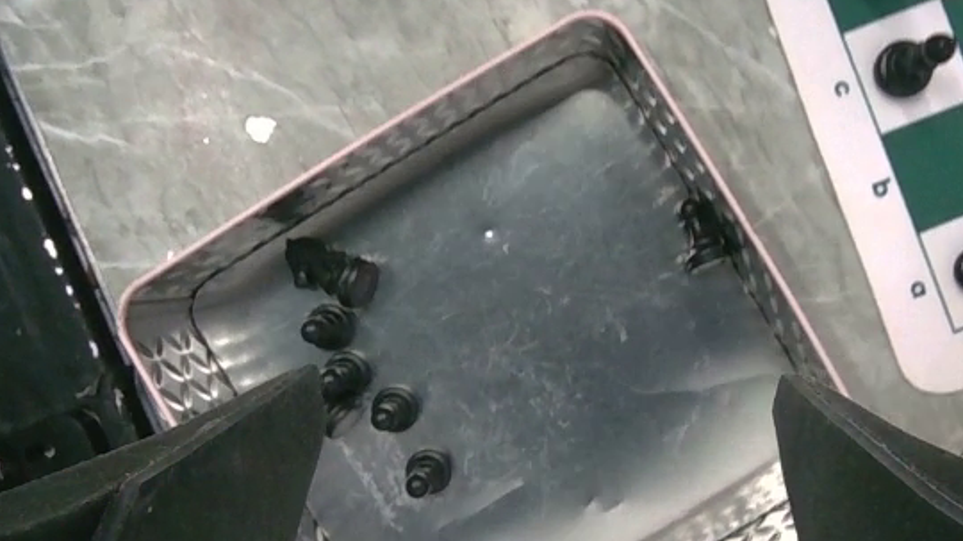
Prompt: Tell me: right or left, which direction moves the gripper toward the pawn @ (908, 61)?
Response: Right

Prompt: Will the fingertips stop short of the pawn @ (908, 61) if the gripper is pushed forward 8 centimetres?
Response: Yes

